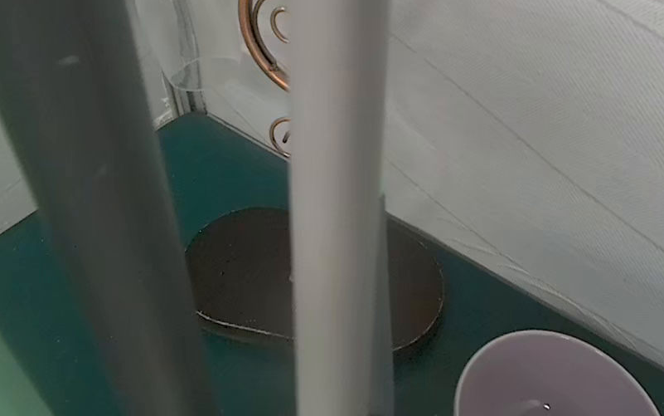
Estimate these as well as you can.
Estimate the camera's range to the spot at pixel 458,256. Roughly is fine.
about 51 cm

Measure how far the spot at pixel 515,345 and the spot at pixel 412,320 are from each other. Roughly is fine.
about 9 cm

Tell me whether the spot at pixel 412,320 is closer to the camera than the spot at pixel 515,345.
no

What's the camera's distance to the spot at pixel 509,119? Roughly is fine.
about 43 cm

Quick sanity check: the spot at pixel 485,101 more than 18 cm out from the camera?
yes

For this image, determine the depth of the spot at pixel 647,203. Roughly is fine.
about 40 cm

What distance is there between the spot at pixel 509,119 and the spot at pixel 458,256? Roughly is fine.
about 13 cm

